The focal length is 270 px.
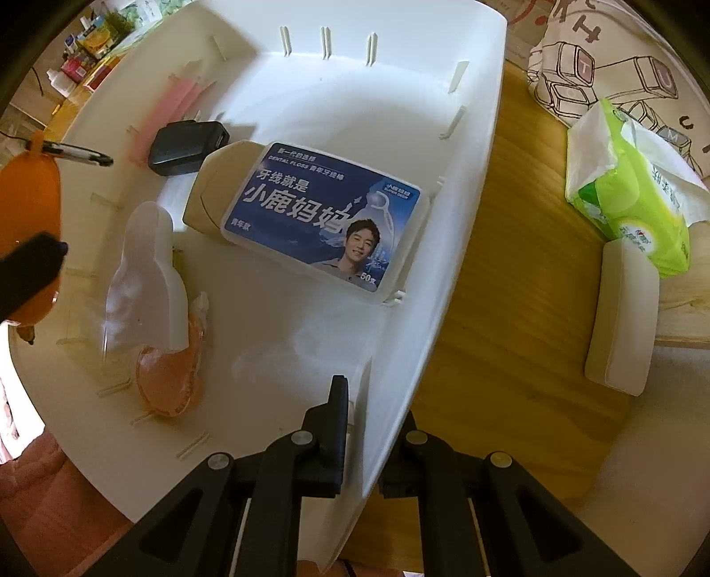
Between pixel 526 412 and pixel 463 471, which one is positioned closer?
pixel 463 471

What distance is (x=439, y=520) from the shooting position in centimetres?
4.8

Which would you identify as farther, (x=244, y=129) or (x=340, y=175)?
(x=244, y=129)

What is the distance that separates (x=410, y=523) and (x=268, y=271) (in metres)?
0.188

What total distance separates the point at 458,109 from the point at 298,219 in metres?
0.148

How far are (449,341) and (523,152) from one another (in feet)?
0.521

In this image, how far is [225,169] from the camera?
0.128 meters

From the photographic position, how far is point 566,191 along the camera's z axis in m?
0.155

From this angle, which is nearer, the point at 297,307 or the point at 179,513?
the point at 179,513

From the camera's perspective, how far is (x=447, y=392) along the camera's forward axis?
0.153 m

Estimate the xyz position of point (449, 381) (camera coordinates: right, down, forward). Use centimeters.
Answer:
(5.2, 4.1, 15.3)

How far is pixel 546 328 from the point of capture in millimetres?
154

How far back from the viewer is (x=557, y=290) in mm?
155

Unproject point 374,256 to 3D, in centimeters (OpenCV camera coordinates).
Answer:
(0.6, -2.3, 11.5)

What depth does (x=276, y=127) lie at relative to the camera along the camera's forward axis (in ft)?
0.504

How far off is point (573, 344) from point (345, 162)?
7.47 inches

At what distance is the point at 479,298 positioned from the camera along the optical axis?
155 mm

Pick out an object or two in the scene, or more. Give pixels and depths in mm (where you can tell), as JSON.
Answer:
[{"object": "white-capped orange bottle", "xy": [164, 311], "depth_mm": 112}, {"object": "charger", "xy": [187, 147], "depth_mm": 131}, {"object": "white block", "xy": [621, 320]}, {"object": "orange case", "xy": [27, 213]}, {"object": "green tissue pack", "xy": [635, 200]}, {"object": "floss box", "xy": [324, 222], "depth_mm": 116}]
